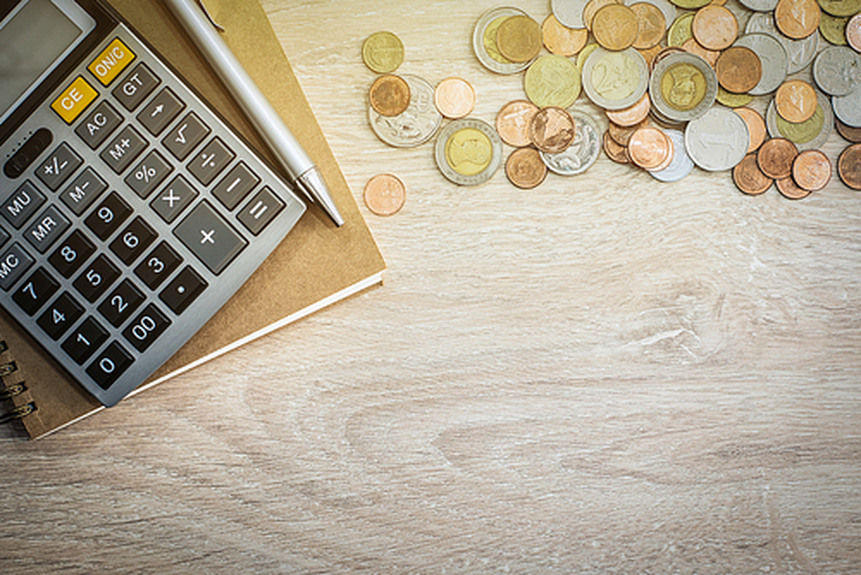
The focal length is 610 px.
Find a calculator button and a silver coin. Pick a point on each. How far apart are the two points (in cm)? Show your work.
Calculator button: pixel (210, 238), depth ~ 20.4 cm
Silver coin: pixel (408, 117), depth ~ 23.9 cm
Difference in the image plane ~ 8.2 cm
Depth difference = 23.9 - 20.4 = 3.5 cm
Distance = sqrt(difference in the image plane**2 + depth difference**2) = sqrt(8.2**2 + 3.5**2) = 8.9 cm
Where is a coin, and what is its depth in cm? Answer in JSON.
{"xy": [469, 152], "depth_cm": 23.9}
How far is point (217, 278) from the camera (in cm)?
20.6
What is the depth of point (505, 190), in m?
0.242
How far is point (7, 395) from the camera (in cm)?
22.5
